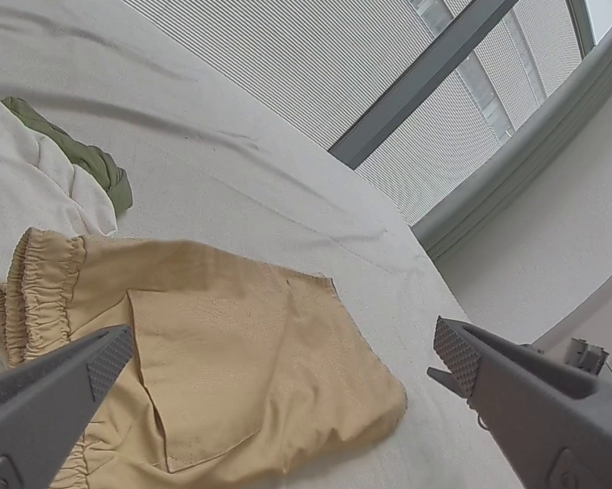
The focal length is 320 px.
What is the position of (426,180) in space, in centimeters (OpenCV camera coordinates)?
(65.6, -32.5, 169.0)

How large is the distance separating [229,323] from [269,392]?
74 millimetres

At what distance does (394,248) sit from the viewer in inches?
41.22

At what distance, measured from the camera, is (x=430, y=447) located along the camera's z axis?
0.460 metres

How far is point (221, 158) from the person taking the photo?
550 millimetres

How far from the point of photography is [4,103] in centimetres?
22.8

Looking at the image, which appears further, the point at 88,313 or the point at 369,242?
the point at 369,242

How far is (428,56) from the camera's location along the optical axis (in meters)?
1.247

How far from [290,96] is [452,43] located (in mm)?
772

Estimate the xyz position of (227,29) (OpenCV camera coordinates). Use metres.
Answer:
(-0.269, -0.744, 0.938)

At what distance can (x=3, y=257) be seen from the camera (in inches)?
5.97

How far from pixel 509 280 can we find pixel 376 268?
1.519 metres

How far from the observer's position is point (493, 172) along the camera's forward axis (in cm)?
167.3

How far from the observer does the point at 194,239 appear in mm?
380

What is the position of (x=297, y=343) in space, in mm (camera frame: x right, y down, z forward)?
(-8, 118, 387)

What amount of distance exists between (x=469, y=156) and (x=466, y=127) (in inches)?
8.13

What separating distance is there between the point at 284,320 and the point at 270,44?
1.058m

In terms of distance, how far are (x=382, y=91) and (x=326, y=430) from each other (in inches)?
55.31

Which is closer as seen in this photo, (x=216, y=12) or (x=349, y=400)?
(x=349, y=400)

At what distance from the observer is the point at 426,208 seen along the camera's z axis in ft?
6.094

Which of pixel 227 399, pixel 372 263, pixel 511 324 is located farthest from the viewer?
pixel 511 324

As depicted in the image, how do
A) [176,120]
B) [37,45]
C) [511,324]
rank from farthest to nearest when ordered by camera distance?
1. [511,324]
2. [176,120]
3. [37,45]

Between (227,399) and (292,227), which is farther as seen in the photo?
(292,227)
